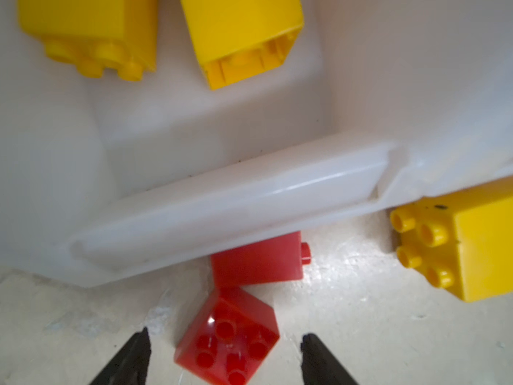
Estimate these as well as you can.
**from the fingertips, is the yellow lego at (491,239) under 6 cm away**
nope

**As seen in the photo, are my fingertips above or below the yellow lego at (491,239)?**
below

